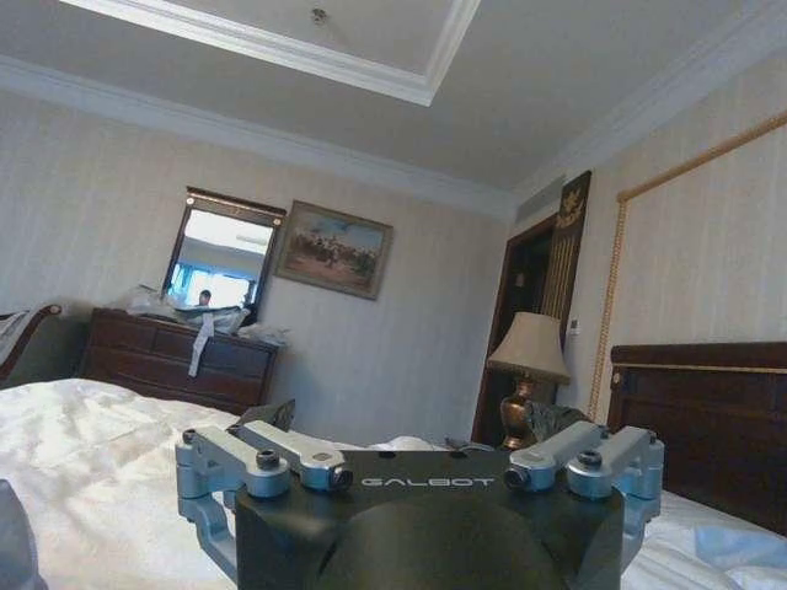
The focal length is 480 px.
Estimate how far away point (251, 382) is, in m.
3.099
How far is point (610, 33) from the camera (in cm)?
211.0
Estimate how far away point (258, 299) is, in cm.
360.1
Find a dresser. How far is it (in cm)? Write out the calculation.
Pixel: (174, 357)
Edge pixels: (86, 340), (268, 384)
Apparent size = √((268 - 86)² + (384 - 340)²) = 187 px
Actual size ≈ 115.3 cm
Distance from the camera = focal length · actual size / apparent size = 480 · 115.3 / 187 = 296.0 cm
